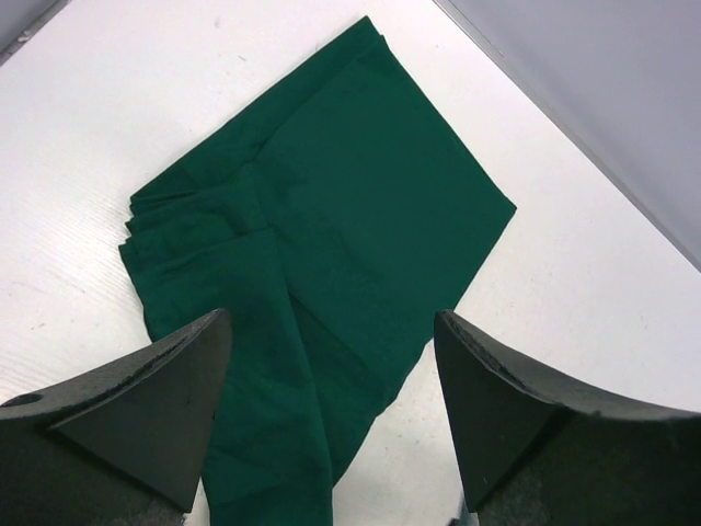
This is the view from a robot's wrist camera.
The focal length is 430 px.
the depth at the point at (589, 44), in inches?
22.2

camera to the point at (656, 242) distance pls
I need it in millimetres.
723

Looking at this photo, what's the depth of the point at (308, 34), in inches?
18.8

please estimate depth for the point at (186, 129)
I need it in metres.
0.405

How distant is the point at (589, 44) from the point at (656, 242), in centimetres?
36.2

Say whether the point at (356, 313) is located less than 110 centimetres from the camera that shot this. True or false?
true

